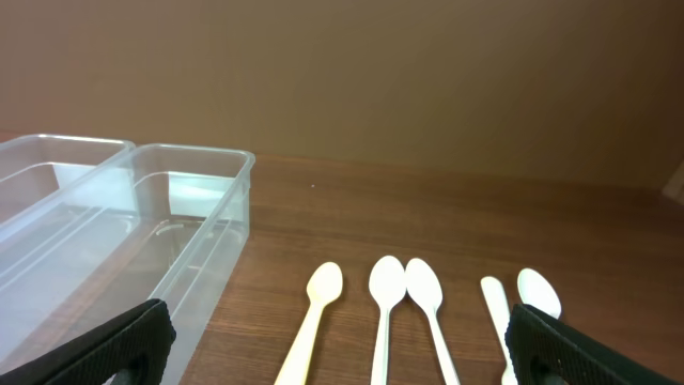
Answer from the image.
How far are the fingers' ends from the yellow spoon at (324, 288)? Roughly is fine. Around 249 mm to the yellow spoon at (324, 288).
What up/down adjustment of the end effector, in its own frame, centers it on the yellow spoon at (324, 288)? Shift 154 mm down.
